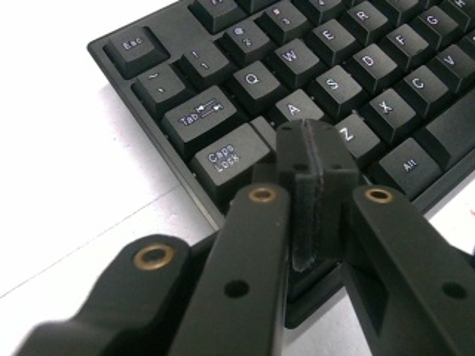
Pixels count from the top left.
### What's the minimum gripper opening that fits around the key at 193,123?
0.017 metres

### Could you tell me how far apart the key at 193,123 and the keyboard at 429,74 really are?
0.091 metres

